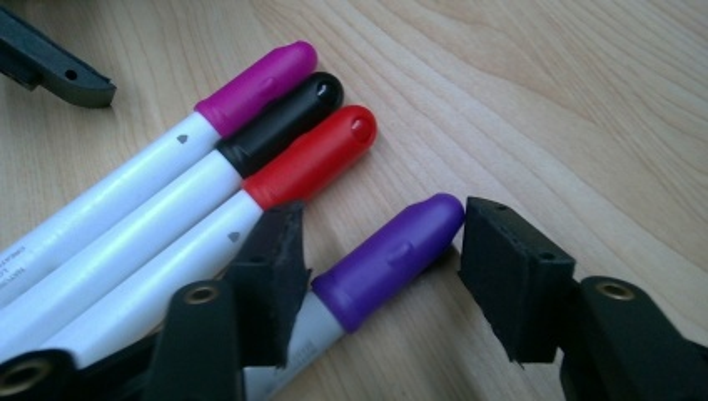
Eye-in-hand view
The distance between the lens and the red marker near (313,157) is 11 cm.
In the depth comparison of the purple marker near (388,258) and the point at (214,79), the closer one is the purple marker near (388,258).
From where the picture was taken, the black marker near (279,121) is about 11 cm away.
